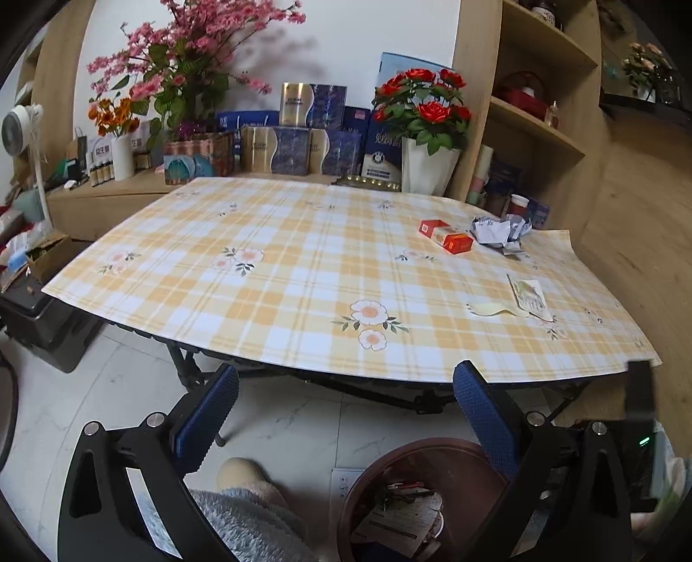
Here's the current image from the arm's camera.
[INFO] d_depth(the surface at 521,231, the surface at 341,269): 10.7 cm
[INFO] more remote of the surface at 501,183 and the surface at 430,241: the surface at 501,183
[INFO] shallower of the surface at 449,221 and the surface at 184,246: the surface at 184,246
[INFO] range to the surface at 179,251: 32.2 cm
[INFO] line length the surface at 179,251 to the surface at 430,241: 41.0 cm
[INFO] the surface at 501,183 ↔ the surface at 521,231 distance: 59.9 cm
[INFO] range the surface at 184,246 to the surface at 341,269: 23.0 cm
